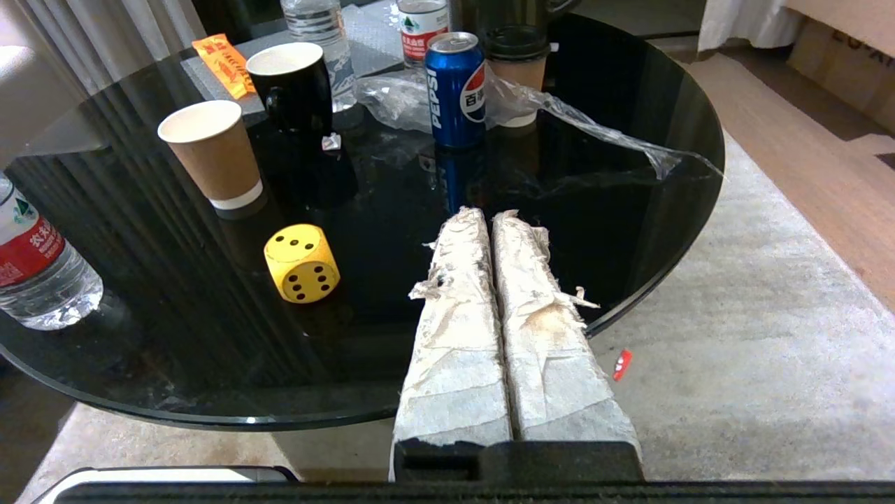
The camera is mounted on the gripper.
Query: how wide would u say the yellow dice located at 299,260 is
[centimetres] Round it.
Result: Close to 5 cm.
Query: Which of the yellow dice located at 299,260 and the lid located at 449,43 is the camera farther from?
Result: The lid, it's more distant.
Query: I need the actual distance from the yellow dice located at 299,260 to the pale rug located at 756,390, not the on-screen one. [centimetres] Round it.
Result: It's about 75 cm.
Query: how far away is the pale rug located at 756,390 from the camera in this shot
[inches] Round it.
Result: Maybe 29 in.
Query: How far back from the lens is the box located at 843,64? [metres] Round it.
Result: Approximately 1.31 m.
